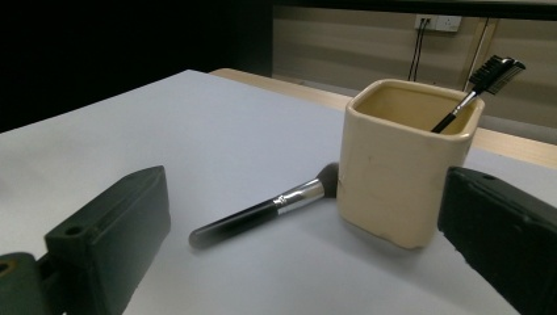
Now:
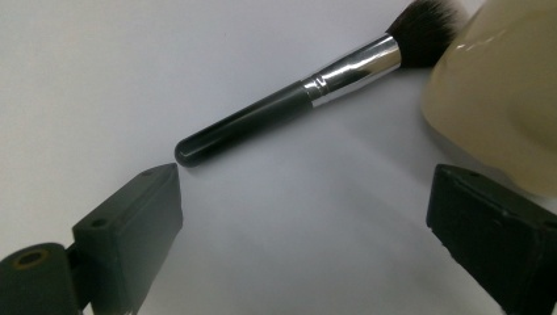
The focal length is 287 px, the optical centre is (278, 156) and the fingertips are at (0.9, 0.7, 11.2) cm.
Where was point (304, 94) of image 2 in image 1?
[273, 206]
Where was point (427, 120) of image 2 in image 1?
[343, 217]
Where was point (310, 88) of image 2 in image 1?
[277, 203]
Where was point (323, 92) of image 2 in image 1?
[284, 205]
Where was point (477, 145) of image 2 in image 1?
[367, 220]
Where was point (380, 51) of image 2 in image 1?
[312, 186]
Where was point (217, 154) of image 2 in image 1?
[216, 240]
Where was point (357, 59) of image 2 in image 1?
[301, 189]
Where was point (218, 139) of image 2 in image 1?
[219, 229]
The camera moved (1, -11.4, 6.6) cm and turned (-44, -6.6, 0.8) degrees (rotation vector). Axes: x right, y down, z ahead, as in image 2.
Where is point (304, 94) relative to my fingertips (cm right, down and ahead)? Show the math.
Match in image 1: (273, 206)
Lens distortion: small
Without the rotation = (273, 206) rotated by (44, 6.6, -0.8) degrees = (309, -39)
Disparity in y = -39 - 94 = -133 px
Pixels from centre = -39 - 156 = -195 px
Depth = (focal length * move down - pixels from centre * move ahead) / disparity = (287 * (-11.4) - (-195) * 6.6) / (-133) = (-3271.8 - (-1287)) / (-133) = -1984.8 / (-133) = 14.9 cm
Right of the camera = (x - centre x) * depth / focal length = (304 - 278) * 14.9 / 287 = 1.3 cm
Down from the camera = (y - centre y) * depth / focal length = (94 - 156) * 14.9 / 287 = -3.2 cm
From the fingertips = (right, down, depth) - fingertips = (1.3, -3.2, 14.9) - (0.9, 0.7, 11.2) = (0.4, -3.9, 3.7) cm
Is that point where the fingertips would close? no
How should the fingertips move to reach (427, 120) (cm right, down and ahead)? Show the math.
Match in image 1: (343, 217)
Lens distortion: small
Without the rotation = (343, 217) rotated by (44, 6.6, -0.8) degrees = (393, -27)
Disparity in y = -27 - 120 = -147 px
Pixels from centre = -27 - 156 = -183 px
Depth = (focal length * move down - pixels from centre * move ahead) / disparity = (287 * (-11.4) - (-183) * 6.6) / (-147) = (-3271.8 - (-1207.8)) / (-147) = -2064 / (-147) = 14.0 cm
Right of the camera = (x - centre x) * depth / focal length = (427 - 278) * 14.0 / 287 = 7.3 cm
Down from the camera = (y - centre y) * depth / focal length = (120 - 156) * 14.0 / 287 = -1.8 cm
From the fingertips = (right, down, depth) - fingertips = (7.3, -1.8, 14.0) - (0.9, 0.7, 11.2) = (6.4, -2.5, 2.8) cm
Is that point where the fingertips would close? no
